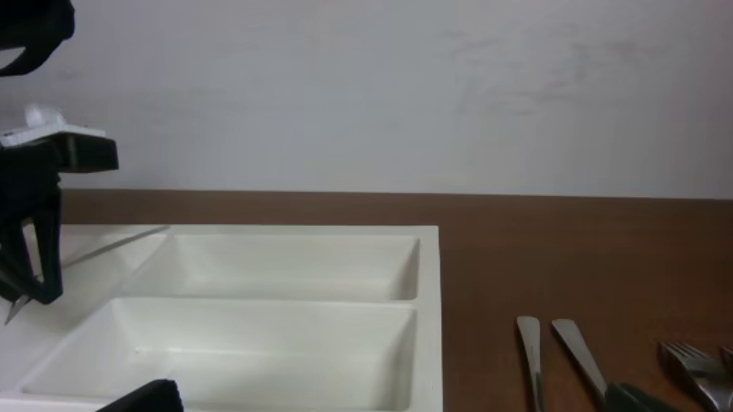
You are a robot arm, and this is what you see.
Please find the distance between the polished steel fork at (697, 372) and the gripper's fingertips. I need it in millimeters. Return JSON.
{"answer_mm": 309}
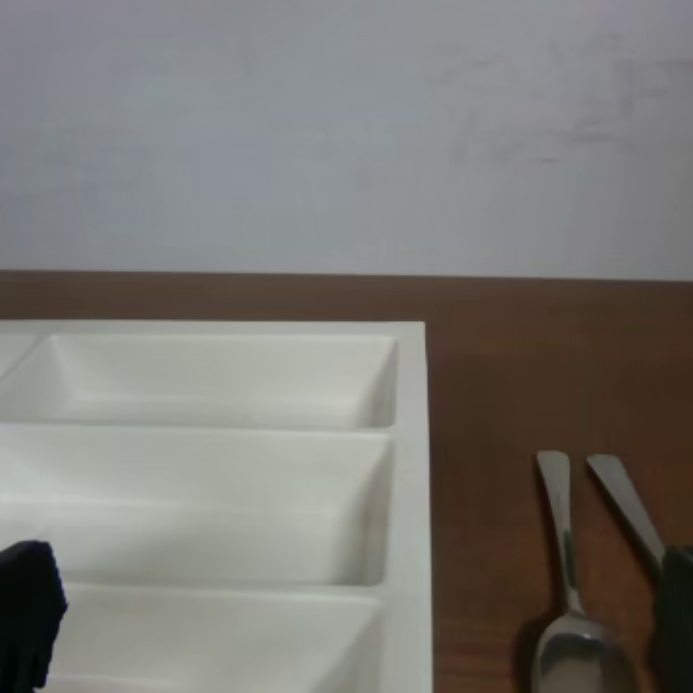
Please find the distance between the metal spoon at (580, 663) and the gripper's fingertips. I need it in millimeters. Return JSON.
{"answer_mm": 214}
